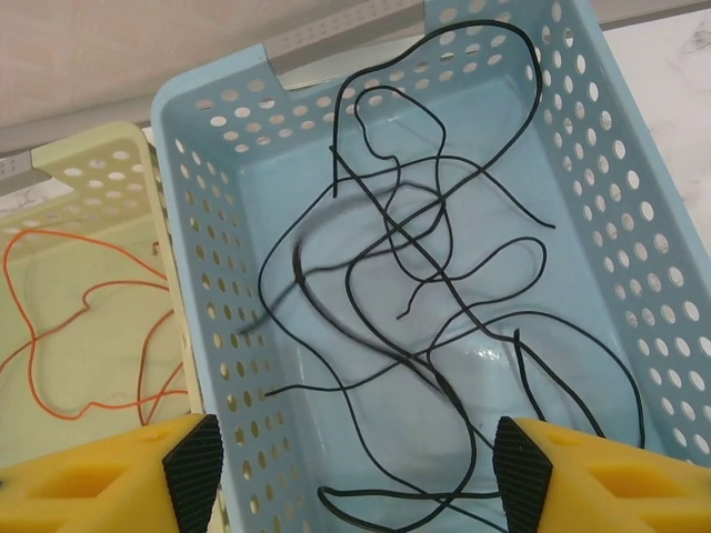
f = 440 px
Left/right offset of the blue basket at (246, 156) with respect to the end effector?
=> 7.2 cm left
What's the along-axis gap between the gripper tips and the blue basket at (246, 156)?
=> approx. 21.5 cm
